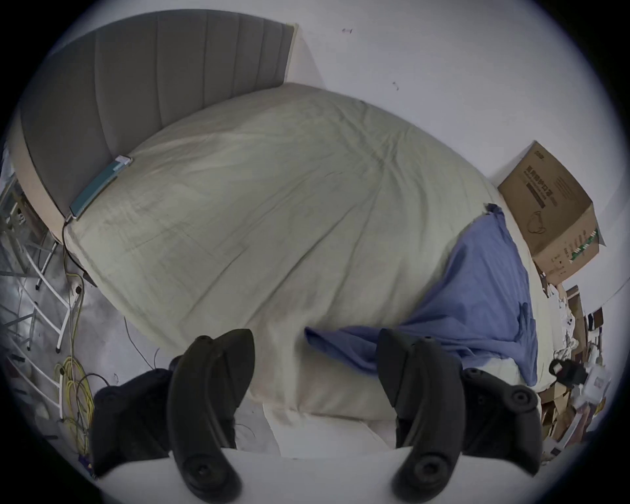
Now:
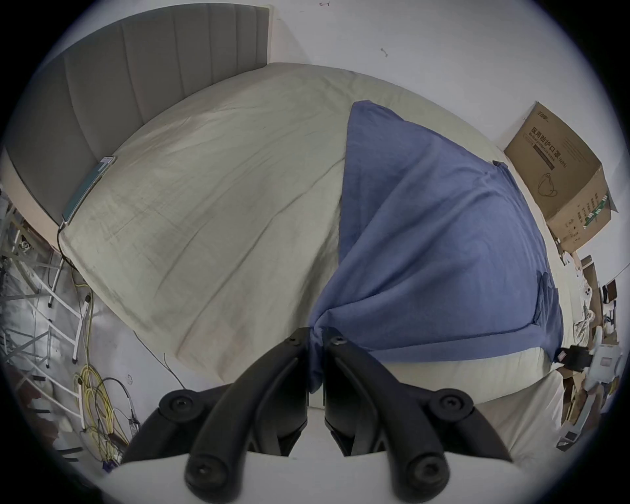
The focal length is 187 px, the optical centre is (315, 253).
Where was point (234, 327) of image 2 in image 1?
[267, 350]
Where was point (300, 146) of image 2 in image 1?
[320, 187]
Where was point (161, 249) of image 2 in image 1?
[193, 273]
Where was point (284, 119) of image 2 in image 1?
[305, 154]
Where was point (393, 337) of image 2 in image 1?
hidden
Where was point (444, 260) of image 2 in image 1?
[434, 299]
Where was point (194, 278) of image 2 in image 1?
[229, 305]
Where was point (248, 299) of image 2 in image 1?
[279, 327]
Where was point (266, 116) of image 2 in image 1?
[288, 148]
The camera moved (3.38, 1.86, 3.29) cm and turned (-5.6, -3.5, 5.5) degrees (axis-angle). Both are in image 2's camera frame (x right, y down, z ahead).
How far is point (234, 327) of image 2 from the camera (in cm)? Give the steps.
Same point in image 1: (267, 350)
Lens distortion: too large to triangulate
Depth ≈ 12.2 cm
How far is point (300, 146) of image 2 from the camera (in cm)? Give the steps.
Same point in image 1: (320, 187)
Lens distortion: too large to triangulate
Depth ≈ 22.5 cm
